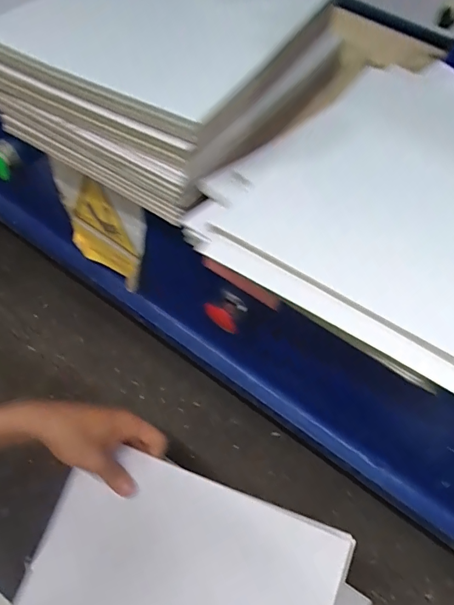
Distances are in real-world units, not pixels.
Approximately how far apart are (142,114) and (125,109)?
0.074 ft

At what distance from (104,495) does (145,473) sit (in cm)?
4.8

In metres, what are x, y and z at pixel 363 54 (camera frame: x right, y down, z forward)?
(0.157, -0.282, 0.524)

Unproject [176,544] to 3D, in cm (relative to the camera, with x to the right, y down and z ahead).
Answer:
(-5.0, 23.8, 41.3)

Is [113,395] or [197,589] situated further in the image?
[113,395]

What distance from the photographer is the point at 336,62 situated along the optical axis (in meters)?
0.501

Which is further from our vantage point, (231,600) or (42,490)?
(42,490)

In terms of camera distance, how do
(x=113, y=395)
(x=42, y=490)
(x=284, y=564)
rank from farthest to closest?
(x=113, y=395) → (x=42, y=490) → (x=284, y=564)

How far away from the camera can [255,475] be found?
579mm

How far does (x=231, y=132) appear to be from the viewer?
379 millimetres

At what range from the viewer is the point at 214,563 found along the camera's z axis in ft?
1.292

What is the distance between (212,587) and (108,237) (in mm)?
382

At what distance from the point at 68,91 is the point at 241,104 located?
0.453ft

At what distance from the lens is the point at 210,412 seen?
61.4 cm

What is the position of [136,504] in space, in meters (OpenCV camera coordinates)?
(-0.094, 0.210, 0.440)

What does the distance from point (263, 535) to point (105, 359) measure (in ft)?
1.200

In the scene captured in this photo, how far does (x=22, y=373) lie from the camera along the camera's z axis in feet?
2.108

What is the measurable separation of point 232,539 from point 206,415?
0.225m

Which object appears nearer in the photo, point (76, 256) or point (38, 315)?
point (76, 256)

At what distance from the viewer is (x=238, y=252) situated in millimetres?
306

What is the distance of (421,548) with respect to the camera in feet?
1.725

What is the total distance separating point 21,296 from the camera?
710 millimetres

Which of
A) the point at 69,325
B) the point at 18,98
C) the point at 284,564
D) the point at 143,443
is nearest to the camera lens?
the point at 284,564
